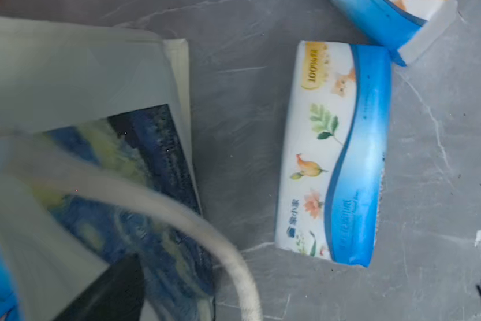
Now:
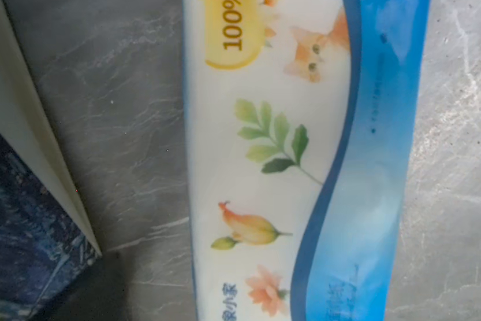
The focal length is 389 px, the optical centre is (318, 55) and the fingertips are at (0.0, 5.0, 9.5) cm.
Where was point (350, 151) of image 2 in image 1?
[355, 128]
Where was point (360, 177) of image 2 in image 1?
[360, 140]
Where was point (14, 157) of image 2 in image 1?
[189, 161]
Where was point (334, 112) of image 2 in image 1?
[349, 110]
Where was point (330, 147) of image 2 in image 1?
[347, 126]
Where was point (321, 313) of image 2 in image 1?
[339, 219]
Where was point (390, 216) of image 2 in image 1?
[374, 162]
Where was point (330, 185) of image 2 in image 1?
[346, 145]
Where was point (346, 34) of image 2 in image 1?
[354, 76]
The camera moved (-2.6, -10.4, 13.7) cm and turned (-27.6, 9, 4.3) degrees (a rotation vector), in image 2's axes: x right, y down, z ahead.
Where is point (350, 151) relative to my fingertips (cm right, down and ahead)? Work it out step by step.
In image 1: (355, 128)
Lens distortion: small
Corrected for the turn = (355, 128) rotated by (27.6, -9, -4.3) degrees = (291, -65)
Disparity in y = -65 − 151 = -216 px
Pixels from centre = -65 − 55 = -120 px
Depth = (focal length × move down − pixels from centre × move ahead) / disparity = (389 × (-10.4) − (-120) × 13.7) / (-216) = (-4045.6 − (-1644)) / (-216) = -2401.6 / (-216) = 11.1 cm
Right of the camera ≈ 0.9 cm
Down from the camera ≈ 2.6 cm
Offset = (right, down, depth) − fingertips = (0.9, 2.6, 11.1) − (0.0, 5.0, 9.5) = (0.9, -2.4, 1.6) cm
Between the fingers? no
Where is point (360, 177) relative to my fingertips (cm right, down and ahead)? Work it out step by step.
In image 1: (360, 140)
Lens distortion: small
Corrected for the turn = (360, 140) rotated by (27.6, -9, -4.3) degrees = (297, -53)
Disparity in y = -53 − 177 = -230 px
Pixels from centre = -53 − 55 = -108 px
Depth = (focal length × move down − pixels from centre × move ahead) / disparity = (389 × (-10.4) − (-108) × 13.7) / (-230) = (-4045.6 − (-1479.6)) / (-230) = -2566 / (-230) = 11.2 cm
Right of the camera ≈ 1.2 cm
Down from the camera ≈ 3.3 cm
Offset = (right, down, depth) − fingertips = (1.2, 3.3, 11.2) − (0.0, 5.0, 9.5) = (1.2, -1.7, 1.7) cm
Between the fingers? no
